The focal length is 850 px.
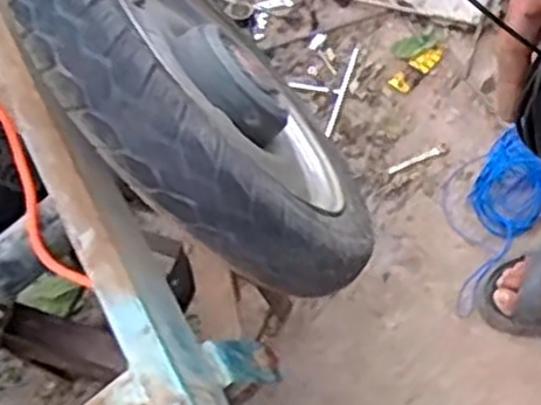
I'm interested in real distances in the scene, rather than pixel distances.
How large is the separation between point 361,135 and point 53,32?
0.737 m

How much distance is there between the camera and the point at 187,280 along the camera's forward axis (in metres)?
0.951

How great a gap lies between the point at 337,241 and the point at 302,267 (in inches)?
1.66

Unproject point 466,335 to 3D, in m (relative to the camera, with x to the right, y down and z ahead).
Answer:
(0.267, 0.180, 1.137)

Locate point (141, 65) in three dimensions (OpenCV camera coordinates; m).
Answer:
(-0.088, -0.100, 0.637)

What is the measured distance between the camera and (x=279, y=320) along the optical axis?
3.905 ft

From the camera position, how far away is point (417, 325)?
1.165 m

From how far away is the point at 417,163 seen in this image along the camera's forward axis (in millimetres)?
1278

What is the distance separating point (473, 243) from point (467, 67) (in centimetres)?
30.9

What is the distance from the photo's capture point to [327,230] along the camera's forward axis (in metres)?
0.720

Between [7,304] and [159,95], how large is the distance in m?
0.370

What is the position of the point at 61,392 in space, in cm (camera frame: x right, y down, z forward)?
(-26.3, 24.8, 124.4)

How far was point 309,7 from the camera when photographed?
148.6 cm

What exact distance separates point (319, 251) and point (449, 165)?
0.612 metres

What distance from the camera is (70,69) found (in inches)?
25.28

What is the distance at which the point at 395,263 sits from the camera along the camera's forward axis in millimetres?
1213

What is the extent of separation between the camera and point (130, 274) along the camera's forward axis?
673mm

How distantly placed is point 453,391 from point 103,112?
26.30 inches
